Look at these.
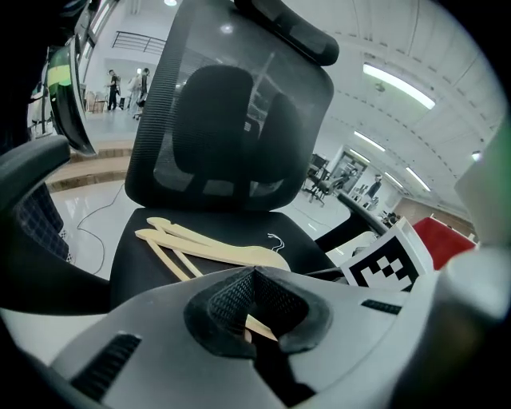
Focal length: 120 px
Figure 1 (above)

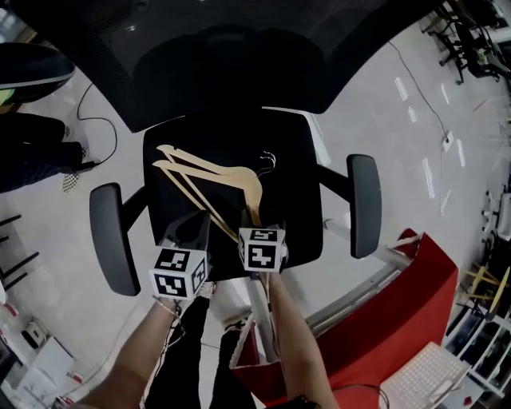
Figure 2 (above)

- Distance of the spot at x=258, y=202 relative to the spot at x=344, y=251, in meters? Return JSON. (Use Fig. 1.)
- {"answer_m": 1.716}
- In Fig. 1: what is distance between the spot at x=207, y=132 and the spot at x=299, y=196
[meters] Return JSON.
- {"answer_m": 2.371}
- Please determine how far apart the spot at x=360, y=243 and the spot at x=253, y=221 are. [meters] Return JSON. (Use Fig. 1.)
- {"answer_m": 2.658}
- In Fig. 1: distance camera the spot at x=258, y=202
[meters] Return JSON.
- {"answer_m": 0.389}
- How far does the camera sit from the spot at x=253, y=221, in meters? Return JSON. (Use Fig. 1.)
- {"answer_m": 0.355}
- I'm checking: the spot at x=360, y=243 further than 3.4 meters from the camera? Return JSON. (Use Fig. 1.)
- {"answer": false}
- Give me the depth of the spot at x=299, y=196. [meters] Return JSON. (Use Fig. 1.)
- {"answer_m": 2.358}
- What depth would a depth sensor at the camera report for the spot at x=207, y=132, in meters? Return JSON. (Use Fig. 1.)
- {"answer_m": 0.209}
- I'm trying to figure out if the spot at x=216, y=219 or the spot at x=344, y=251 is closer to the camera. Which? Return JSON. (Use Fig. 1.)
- {"answer": "spot at x=216, y=219"}
